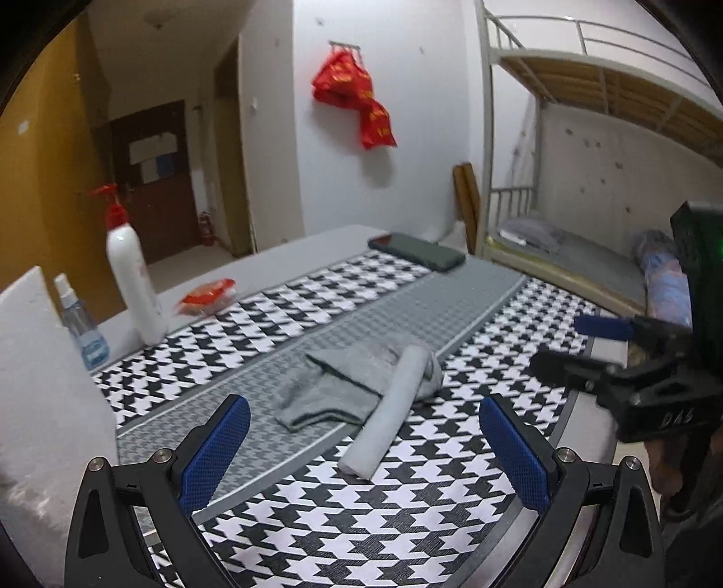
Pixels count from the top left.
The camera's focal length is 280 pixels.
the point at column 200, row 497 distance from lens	6.1 centimetres
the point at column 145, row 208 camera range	247.6 centimetres
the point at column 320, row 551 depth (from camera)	11.2 centimetres
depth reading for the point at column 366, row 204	153.0 centimetres
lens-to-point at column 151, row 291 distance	26.2 centimetres
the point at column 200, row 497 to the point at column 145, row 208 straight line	384.3 centimetres
